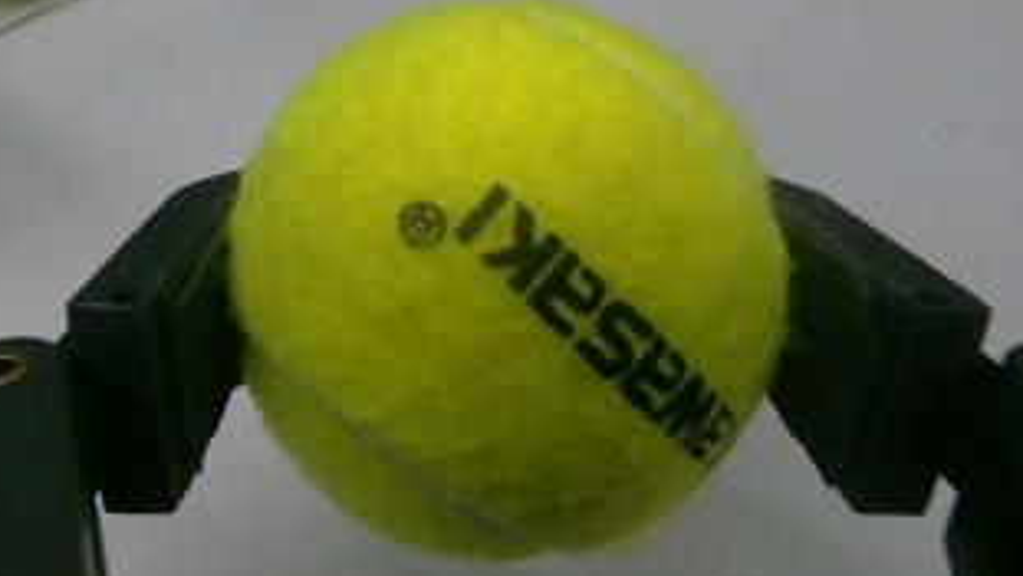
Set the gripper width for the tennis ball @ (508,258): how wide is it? 5.8 cm
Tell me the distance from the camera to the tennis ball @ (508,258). 6.6 cm
